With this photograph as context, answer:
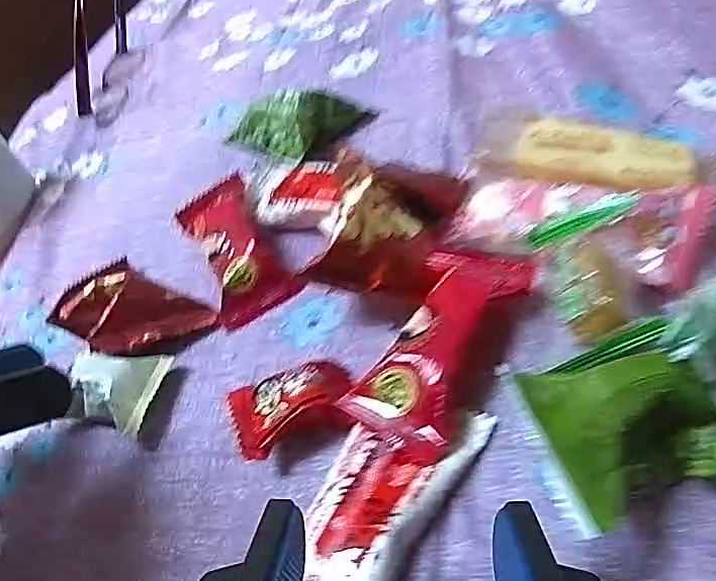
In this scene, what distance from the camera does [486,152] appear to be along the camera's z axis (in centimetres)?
22.3

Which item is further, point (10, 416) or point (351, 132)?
point (351, 132)

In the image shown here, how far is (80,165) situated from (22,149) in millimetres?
117

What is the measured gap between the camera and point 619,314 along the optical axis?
0.537 feet

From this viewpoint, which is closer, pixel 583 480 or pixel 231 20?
pixel 583 480

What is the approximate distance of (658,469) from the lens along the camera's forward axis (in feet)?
0.460

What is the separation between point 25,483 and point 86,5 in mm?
1534

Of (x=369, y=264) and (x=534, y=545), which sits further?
(x=369, y=264)

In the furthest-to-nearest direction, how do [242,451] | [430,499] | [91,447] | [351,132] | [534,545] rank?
[351,132]
[91,447]
[242,451]
[430,499]
[534,545]

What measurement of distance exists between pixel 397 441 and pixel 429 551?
0.034 m

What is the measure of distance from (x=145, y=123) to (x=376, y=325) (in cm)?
26.5

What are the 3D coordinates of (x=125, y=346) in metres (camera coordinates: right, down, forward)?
(-0.095, 0.021, 0.241)

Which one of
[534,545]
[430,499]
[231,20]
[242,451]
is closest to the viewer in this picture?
[534,545]

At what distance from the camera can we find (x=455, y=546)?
0.159m

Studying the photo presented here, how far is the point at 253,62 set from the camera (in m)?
0.387

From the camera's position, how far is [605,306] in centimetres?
16.4

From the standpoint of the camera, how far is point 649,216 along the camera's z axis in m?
0.178

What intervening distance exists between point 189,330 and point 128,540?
87 millimetres

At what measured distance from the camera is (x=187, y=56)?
443mm

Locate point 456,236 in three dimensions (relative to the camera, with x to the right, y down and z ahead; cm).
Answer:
(3.4, -1.9, 21.4)

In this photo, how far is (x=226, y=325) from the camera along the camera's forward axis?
0.242 metres

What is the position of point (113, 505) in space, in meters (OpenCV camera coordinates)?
(-0.094, 0.079, 0.212)
